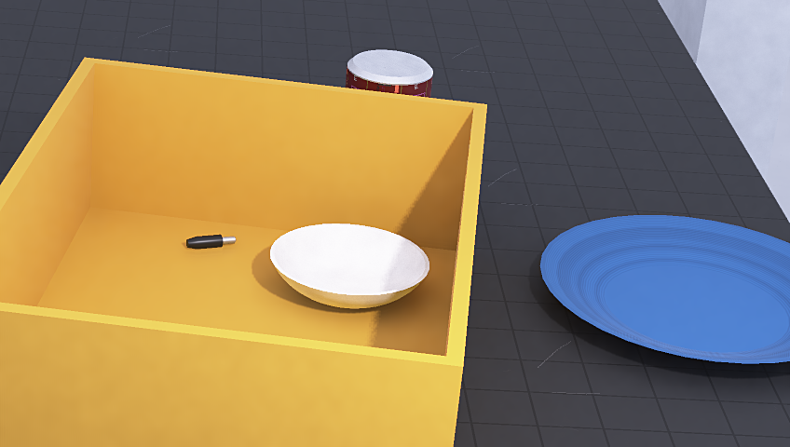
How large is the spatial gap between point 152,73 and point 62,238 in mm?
141

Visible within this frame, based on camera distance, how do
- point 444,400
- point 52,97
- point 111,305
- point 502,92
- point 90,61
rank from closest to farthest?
point 444,400 < point 111,305 < point 90,61 < point 52,97 < point 502,92

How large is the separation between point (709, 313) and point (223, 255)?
357 millimetres

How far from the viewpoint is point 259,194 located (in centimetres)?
145.2

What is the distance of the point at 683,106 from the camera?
1.794m

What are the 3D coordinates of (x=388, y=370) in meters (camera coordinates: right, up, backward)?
(-0.004, -0.081, -1.061)

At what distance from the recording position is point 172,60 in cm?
177.5

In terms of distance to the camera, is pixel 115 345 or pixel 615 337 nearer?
pixel 115 345

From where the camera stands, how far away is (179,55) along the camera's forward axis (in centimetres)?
179.0

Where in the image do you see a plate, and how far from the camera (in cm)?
(677, 285), 143.9 cm

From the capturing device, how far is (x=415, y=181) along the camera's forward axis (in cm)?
143.8

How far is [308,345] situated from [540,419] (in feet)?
0.797

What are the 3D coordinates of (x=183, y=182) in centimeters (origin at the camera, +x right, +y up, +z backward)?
(-15.9, 3.1, -145.3)

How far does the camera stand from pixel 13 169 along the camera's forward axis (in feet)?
4.053

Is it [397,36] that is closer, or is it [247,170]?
[247,170]

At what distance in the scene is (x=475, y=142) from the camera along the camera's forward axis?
135.1 centimetres

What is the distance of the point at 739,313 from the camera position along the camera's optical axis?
140.7cm

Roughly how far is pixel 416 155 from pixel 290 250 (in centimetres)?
12.1
